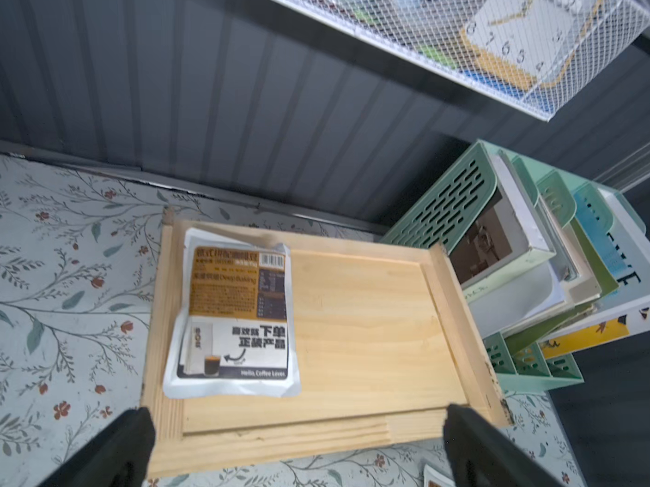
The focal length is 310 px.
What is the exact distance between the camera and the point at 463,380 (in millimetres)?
311

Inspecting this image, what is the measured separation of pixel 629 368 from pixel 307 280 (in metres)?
0.677

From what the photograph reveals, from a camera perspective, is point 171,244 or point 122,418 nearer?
point 122,418

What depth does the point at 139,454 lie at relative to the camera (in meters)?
0.088

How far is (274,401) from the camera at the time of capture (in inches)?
8.89

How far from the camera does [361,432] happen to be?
0.789ft

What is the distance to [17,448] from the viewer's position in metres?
0.287

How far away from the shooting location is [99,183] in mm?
469

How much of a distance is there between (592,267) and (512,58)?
28.8 centimetres

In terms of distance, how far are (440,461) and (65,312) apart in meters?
0.566

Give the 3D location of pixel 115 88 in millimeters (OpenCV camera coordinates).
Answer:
(-304, -209, 422)

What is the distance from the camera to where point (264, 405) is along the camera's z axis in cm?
22.1

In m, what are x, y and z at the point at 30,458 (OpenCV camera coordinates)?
(-0.306, 0.209, 0.288)

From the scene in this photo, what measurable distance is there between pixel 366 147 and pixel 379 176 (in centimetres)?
7.7

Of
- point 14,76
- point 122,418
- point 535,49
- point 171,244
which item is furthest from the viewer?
point 14,76

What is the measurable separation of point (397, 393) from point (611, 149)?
0.650 metres

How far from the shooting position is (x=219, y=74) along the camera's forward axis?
0.427 m

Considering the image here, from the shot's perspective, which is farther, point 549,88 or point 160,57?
point 160,57

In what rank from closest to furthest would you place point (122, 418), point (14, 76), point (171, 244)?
point (122, 418) → point (171, 244) → point (14, 76)

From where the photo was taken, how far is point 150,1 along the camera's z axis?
349 millimetres

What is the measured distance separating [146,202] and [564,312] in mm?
649

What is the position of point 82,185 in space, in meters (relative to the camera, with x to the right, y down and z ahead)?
(-0.385, -0.086, 0.455)

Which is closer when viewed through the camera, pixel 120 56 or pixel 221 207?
pixel 120 56
